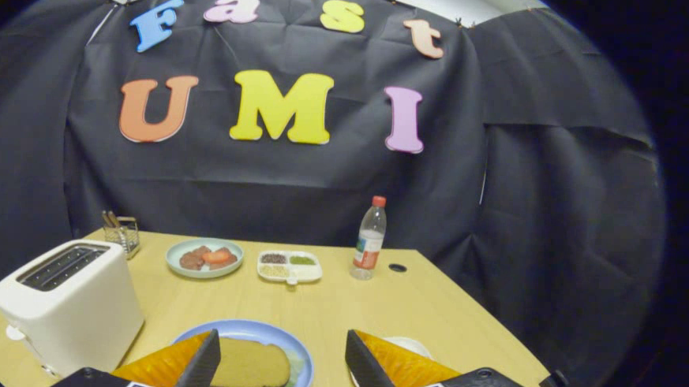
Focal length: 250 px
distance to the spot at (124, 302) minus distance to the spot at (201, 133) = -0.563 meters.
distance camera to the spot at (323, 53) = 0.871 meters.
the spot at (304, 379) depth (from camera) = 0.238 meters.
